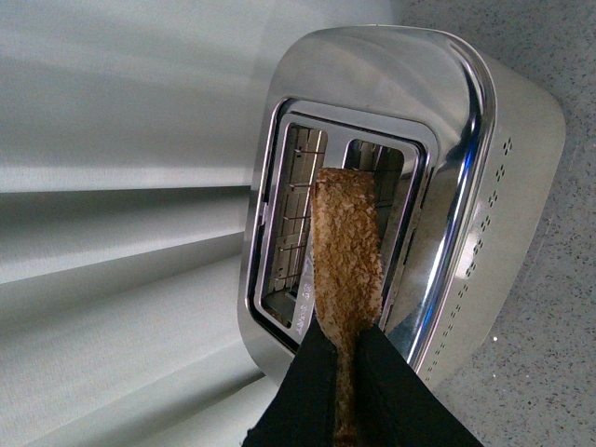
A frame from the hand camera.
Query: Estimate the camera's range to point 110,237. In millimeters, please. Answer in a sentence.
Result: In camera coordinates, point 110,237 has a depth of 285 millimeters.
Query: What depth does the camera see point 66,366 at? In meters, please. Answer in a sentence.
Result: The range from the camera to point 66,366 is 0.278 meters.
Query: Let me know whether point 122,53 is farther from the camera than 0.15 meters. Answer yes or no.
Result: Yes
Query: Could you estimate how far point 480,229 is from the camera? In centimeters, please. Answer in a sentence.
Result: From the viewpoint of this photo, point 480,229 is 18.9 centimeters away.
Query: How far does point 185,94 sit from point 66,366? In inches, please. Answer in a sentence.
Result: Taking depth into account, point 66,366 and point 185,94 are 9.4 inches apart.
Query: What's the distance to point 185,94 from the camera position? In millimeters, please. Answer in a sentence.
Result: The z-distance from the camera to point 185,94 is 324 millimeters.
